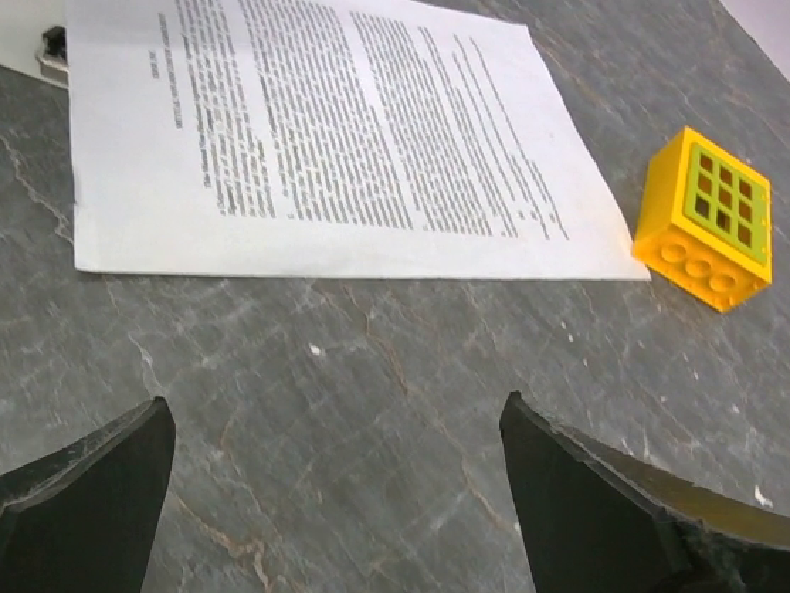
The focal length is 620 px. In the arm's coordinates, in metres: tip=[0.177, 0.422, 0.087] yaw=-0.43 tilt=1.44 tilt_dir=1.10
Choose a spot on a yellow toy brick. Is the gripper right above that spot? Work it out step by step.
Yellow toy brick: at (705, 217)
Where the gripper would land: (261, 499)
Offset right in the image: about 0.224 m
Offset up in the image: about 0.169 m
Image right, in the arm's axes = (cos(yaw), sin(yaw)) = (cos(-0.43), sin(-0.43)) = (0.909, -0.417)
Image up, in the arm's axes = (-sin(yaw), cos(yaw)) = (0.417, 0.909)
Move = offset right * image right + offset up * image up = 0.224 * (0.909, -0.417) + 0.169 * (0.417, 0.909) = (0.274, 0.060) m
Goal = tip + move = (0.177, 0.422) + (0.274, 0.060) = (0.451, 0.482) m
Length of the move = sqrt(0.274^2 + 0.060^2) = 0.280 m
Lined up (within 0.02 m)? 0.280 >= 0.02, so no
